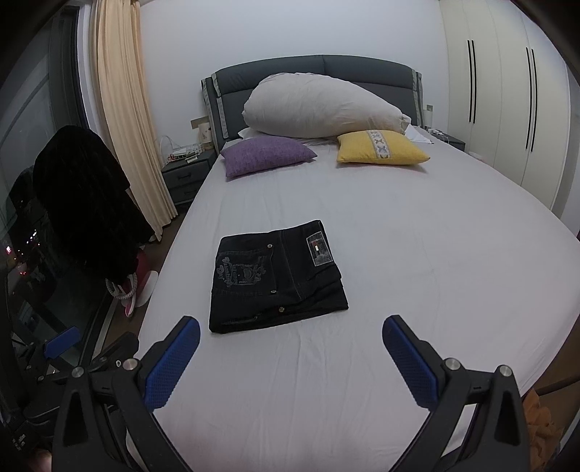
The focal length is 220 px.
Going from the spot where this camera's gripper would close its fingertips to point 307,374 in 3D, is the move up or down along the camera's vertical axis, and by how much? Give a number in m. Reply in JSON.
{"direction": "down", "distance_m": 0.155}

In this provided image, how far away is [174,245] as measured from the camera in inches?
23.73

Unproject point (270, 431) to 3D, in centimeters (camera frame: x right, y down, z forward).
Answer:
(-2.8, 26.3, 24.7)

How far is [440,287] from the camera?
0.39 metres

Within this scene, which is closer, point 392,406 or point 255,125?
point 392,406

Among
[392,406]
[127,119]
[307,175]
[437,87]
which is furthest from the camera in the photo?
[437,87]

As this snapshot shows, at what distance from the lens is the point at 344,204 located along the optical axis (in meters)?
0.67

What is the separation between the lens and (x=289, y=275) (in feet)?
1.43

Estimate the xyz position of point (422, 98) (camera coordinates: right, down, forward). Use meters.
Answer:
(1.408, -1.616, 1.662)

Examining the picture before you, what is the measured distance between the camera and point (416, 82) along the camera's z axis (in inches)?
56.71

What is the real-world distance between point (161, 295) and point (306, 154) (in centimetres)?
84.9

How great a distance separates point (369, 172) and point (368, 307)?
65.5cm

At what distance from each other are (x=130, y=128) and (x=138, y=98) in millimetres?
344

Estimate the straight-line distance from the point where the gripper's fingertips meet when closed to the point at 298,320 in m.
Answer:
0.27

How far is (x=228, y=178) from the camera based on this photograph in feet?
3.13

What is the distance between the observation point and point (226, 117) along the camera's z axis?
5.235 feet

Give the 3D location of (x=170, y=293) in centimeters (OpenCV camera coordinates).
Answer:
(-28.3, 10.0, 47.1)

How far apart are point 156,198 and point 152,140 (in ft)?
1.76

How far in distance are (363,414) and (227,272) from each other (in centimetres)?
37.1

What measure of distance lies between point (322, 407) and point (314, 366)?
7.1cm

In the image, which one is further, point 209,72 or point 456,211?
point 209,72

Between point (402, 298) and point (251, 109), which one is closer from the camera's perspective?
point (402, 298)

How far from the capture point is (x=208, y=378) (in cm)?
31.4

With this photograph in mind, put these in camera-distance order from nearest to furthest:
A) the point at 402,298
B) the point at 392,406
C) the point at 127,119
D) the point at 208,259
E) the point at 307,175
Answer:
the point at 392,406 → the point at 402,298 → the point at 208,259 → the point at 307,175 → the point at 127,119

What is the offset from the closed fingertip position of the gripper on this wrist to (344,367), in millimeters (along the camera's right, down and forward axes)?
(83, 145, 180)

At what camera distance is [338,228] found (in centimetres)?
57.7

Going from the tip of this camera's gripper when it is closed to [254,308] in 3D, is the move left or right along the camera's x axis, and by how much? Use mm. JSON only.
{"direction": "left", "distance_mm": 65}
